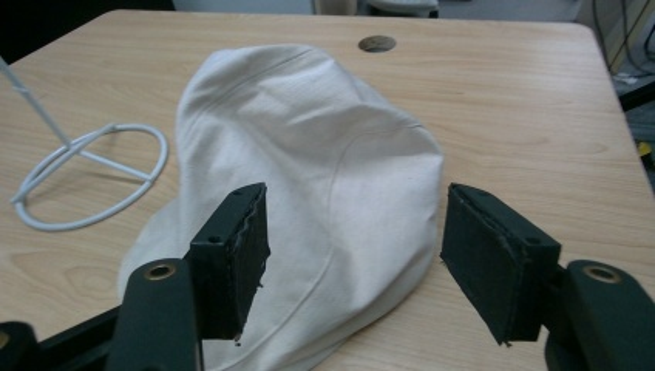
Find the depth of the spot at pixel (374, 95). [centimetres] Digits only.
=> 22.8
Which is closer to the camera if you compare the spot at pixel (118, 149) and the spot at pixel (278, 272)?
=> spot at pixel (278, 272)
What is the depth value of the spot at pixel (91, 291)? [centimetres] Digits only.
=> 23.2
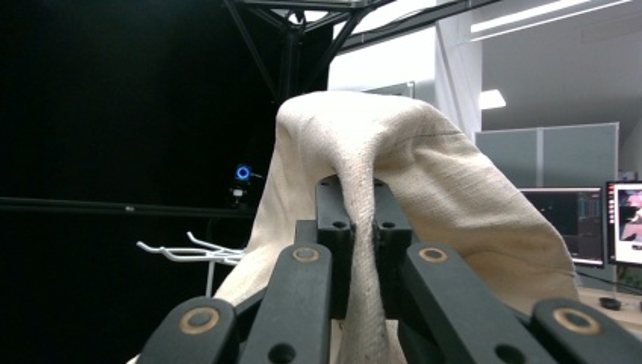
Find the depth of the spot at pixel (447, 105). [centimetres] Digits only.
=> 169.4
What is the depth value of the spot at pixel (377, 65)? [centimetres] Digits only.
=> 171.3
